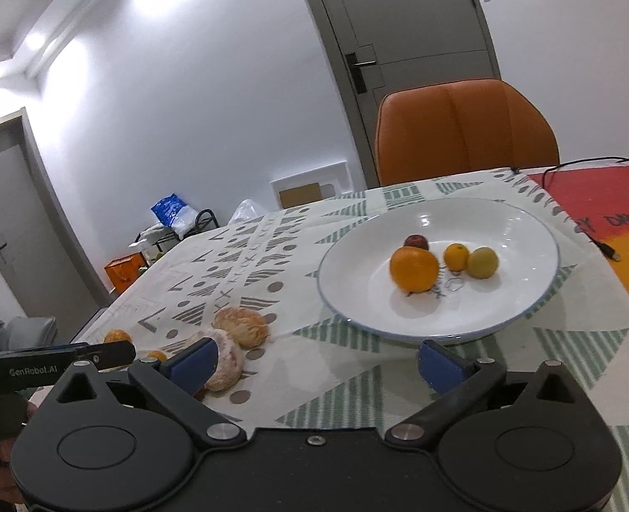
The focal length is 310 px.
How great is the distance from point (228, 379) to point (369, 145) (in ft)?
5.308

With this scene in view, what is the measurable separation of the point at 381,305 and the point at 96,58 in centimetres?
260.8

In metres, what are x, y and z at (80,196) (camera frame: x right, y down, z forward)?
(-2.069, -0.542, 2.185)

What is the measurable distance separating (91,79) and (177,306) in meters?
2.425

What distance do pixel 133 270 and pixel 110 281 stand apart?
0.505 meters

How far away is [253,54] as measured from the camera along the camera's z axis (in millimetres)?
1487

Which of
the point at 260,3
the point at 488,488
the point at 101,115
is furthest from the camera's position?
the point at 101,115

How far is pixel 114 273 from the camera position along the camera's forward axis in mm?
2330

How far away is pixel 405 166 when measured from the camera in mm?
675

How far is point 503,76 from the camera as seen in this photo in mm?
1246

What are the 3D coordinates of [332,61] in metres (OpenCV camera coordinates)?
(0.093, -1.036, 1.445)

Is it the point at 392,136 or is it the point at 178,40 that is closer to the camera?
the point at 392,136

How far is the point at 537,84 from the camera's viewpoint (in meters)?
0.950

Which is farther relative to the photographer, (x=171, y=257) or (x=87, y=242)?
(x=87, y=242)

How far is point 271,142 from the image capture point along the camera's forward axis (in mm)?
1742

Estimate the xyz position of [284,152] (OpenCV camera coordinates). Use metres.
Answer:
(-0.177, -0.603, 1.755)

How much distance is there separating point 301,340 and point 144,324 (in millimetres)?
238

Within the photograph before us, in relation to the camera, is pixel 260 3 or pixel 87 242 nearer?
pixel 260 3

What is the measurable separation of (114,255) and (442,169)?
271.4 centimetres

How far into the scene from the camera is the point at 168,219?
1875 millimetres

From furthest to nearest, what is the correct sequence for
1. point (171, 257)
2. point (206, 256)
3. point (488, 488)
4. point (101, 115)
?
1. point (101, 115)
2. point (171, 257)
3. point (206, 256)
4. point (488, 488)

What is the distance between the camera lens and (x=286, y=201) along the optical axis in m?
1.839

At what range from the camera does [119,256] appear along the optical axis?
2.406 meters
